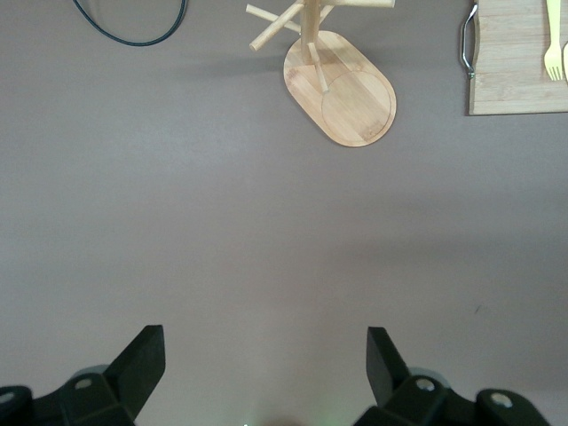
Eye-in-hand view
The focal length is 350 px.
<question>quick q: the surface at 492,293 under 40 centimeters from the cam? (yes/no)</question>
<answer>no</answer>
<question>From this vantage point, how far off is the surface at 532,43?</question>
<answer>Its depth is about 55.8 centimeters.</answer>
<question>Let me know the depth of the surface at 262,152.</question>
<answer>I'd estimate 62.1 centimeters.</answer>
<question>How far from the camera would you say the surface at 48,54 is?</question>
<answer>Depth: 61.2 centimeters.</answer>
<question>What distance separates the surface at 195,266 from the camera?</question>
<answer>About 66.0 centimeters from the camera.</answer>
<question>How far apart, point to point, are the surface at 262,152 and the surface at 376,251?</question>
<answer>Straight line: 27.9 centimeters.</answer>
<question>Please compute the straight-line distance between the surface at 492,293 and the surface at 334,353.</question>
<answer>roughly 32.0 centimeters</answer>
